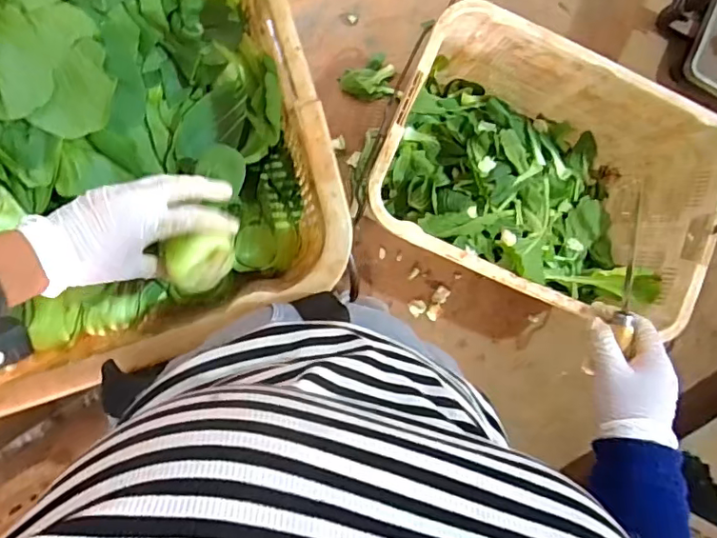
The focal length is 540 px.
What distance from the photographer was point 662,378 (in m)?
0.47

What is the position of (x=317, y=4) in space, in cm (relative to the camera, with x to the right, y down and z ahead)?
(-10.6, -68.5, 130.9)

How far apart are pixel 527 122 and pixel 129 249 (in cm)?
112.8

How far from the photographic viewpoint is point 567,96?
117.0cm

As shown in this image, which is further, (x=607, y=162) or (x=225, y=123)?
(x=607, y=162)

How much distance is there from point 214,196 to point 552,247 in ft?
3.16

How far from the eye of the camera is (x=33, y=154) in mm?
516

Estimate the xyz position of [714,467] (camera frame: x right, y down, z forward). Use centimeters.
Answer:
(83.1, 45.2, 133.4)

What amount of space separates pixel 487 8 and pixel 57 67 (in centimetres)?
77.5

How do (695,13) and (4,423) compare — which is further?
(695,13)

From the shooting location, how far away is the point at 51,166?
519 millimetres

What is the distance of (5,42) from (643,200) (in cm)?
133.6

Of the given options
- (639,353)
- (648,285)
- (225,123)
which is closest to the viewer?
(639,353)

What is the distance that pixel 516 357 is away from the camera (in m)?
1.38

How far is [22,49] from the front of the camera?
48.6 centimetres

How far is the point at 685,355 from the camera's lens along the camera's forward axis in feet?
4.85

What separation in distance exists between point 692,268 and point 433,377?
941 mm

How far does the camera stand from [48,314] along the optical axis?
0.55 m

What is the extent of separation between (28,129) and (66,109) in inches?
1.58

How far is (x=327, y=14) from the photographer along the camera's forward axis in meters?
1.33

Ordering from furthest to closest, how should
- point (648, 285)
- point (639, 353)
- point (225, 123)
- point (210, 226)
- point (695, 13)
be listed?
point (695, 13) → point (648, 285) → point (225, 123) → point (639, 353) → point (210, 226)

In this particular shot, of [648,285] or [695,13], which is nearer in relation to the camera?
[648,285]

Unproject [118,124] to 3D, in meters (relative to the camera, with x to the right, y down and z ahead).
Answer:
(-0.255, -0.156, 0.552)
